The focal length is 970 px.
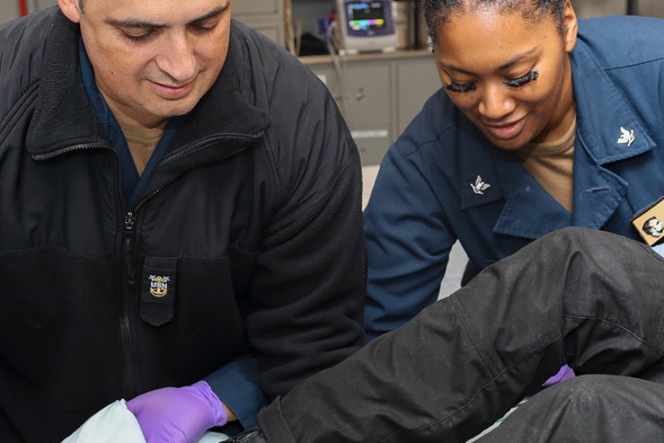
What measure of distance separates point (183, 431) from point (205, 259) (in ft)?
0.73

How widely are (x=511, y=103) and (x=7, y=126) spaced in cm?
65

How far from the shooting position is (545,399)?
1.04 m

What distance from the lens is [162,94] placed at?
1.15 metres

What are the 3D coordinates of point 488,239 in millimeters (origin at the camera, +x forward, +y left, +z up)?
(1547, -251, -29)

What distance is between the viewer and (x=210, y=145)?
4.01ft

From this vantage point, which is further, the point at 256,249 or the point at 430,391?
the point at 256,249

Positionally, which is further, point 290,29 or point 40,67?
point 290,29

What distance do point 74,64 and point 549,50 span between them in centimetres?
63

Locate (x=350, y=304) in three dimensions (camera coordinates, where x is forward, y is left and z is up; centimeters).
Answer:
(135, -3, -12)

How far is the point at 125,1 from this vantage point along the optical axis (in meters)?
1.06

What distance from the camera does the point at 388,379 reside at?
1132 mm

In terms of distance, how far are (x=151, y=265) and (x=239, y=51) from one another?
310mm

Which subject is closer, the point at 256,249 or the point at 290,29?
the point at 256,249

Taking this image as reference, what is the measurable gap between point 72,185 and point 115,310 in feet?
0.61

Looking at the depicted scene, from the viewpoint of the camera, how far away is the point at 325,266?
1.31 m

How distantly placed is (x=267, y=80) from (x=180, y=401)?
44cm

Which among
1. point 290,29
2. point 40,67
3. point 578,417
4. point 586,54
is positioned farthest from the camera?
point 290,29

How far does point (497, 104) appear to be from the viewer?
50.5 inches

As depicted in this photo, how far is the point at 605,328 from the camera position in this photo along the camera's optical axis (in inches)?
45.7

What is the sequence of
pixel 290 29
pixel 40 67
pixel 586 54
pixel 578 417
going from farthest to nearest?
pixel 290 29
pixel 586 54
pixel 40 67
pixel 578 417

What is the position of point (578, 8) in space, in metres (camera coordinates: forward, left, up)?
(4.29, -1.11, 0.96)

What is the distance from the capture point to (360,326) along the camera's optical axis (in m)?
1.36
